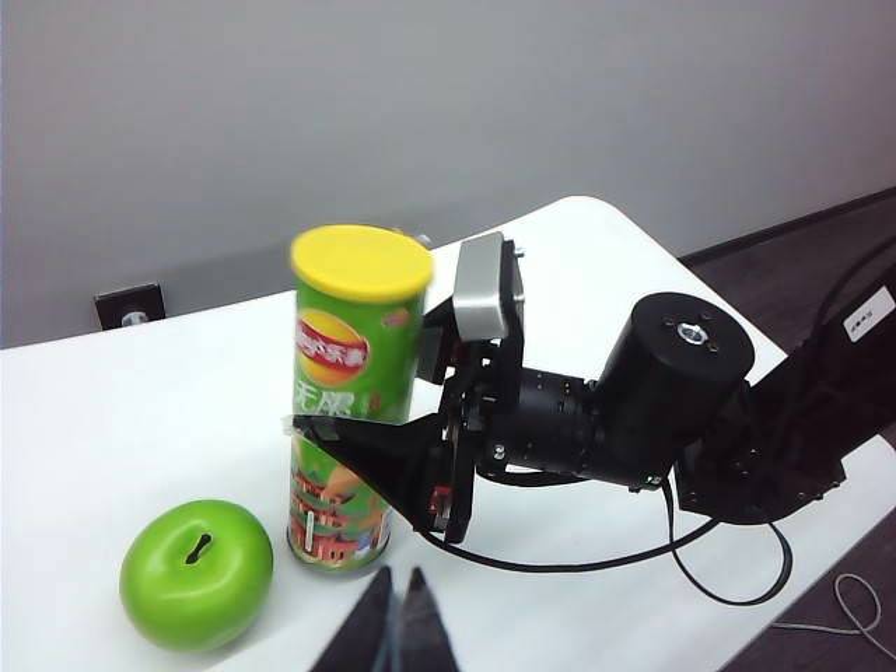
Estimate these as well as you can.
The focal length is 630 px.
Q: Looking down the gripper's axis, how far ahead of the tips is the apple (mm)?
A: 164
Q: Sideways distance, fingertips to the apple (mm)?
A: 131 to the left
